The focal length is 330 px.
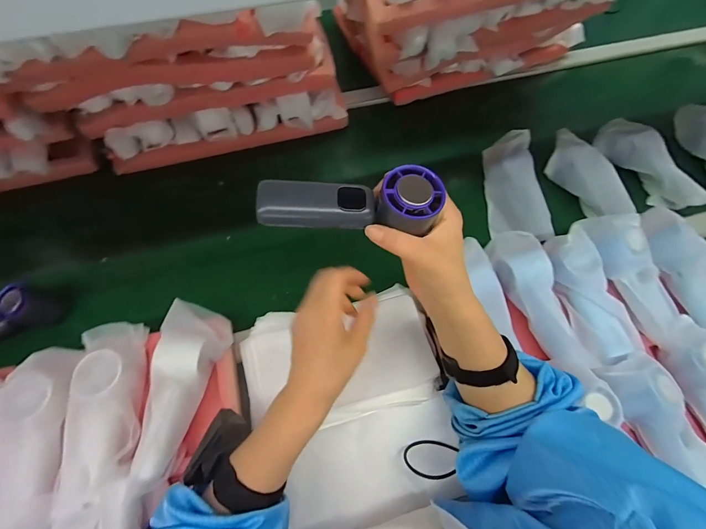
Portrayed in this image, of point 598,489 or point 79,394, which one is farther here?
point 79,394

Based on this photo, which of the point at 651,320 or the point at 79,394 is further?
the point at 651,320

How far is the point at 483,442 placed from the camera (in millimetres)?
327

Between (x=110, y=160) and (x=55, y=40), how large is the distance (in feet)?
0.70

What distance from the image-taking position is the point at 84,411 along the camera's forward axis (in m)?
0.37

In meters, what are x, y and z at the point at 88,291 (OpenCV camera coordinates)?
(-0.418, 0.043, 0.519)

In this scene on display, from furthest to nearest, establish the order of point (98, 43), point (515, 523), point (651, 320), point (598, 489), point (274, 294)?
point (274, 294), point (651, 320), point (98, 43), point (515, 523), point (598, 489)

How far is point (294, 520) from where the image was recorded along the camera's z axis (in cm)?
37.5

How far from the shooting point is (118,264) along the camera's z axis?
1.831ft

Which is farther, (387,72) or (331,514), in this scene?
(387,72)

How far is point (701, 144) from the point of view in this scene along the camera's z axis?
0.60 m

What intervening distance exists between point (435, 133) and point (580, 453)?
928mm

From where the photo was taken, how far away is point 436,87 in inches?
26.08

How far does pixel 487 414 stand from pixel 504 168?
0.39m

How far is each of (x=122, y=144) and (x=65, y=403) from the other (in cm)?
42.2

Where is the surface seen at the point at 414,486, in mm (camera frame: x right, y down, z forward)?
(71, 256, 380)

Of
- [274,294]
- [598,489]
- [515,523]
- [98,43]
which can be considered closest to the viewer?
[598,489]

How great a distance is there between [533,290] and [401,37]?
17.97 inches

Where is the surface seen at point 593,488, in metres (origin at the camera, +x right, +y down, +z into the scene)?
(0.159, 0.148, 0.218)

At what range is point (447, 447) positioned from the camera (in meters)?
0.39

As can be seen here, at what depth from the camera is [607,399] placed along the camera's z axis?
1.241 ft

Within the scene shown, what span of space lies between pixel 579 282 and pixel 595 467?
10.95 inches

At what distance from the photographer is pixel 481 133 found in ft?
3.00
